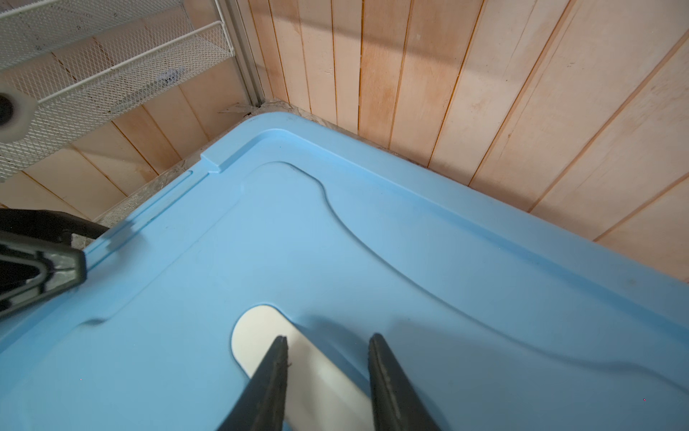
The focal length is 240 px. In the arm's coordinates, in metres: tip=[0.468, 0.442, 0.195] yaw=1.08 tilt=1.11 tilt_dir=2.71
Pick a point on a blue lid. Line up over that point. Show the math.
Blue lid: pixel (534, 331)
Going straight down, the gripper lands at: (326, 350)
Gap right in the image ≈ 0.084 m
Gap up in the image ≈ 0.004 m
Image right, in the arm's axes = (cos(yaw), sin(yaw)) = (cos(1.08), sin(1.08)) = (0.471, 0.882)
Image up, in the arm's axes = (-sin(yaw), cos(yaw)) = (-0.882, 0.471)
Move = gap right · image right + gap up · image up = 0.084 · (0.471, 0.882) + 0.004 · (-0.882, 0.471) = (0.036, 0.076) m
New position = tip + move = (0.468, 0.442) + (0.036, 0.076) = (0.504, 0.518) m
Distance to move = √(0.036² + 0.076²) = 0.084 m
Lined up before the move (within 0.02 m)? 0.084 ≥ 0.02, so no
